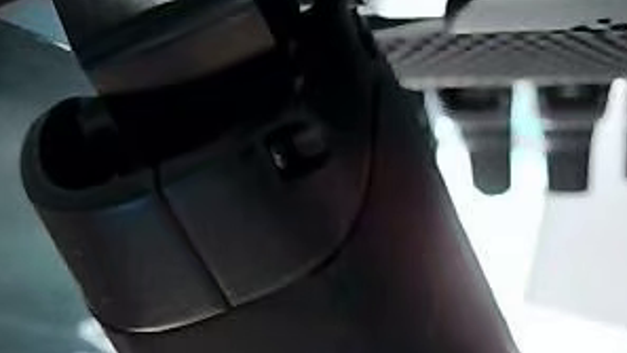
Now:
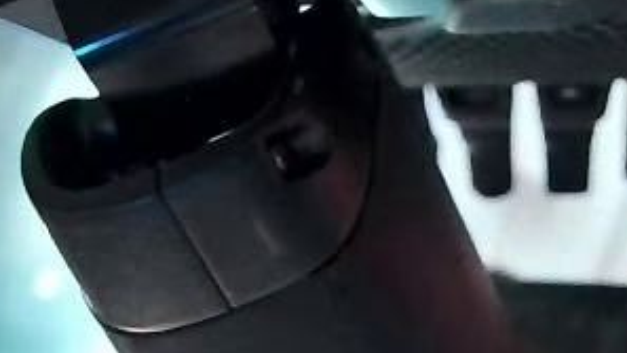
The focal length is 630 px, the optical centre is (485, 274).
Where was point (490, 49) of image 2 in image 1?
on the gripper
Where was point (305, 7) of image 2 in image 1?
on the gripper
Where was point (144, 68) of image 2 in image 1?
on the gripper
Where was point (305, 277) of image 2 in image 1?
on the gripper
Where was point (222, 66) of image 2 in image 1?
on the gripper
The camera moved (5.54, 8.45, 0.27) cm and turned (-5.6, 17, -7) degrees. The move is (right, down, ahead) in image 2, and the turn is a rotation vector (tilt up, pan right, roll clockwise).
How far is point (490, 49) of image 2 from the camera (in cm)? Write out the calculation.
In image 1: it moves with the camera, so can't triangulate
Depth by eye ≈ 7.5 cm
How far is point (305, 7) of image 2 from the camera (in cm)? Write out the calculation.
In image 1: it moves with the camera, so can't triangulate
Depth by eye ≈ 5.8 cm
